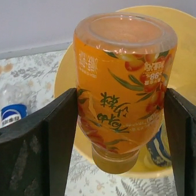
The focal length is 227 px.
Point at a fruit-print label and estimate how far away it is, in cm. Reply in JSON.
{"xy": [123, 75], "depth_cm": 11.0}
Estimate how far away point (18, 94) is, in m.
0.613
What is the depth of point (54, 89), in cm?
30.8
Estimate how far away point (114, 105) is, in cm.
12.0
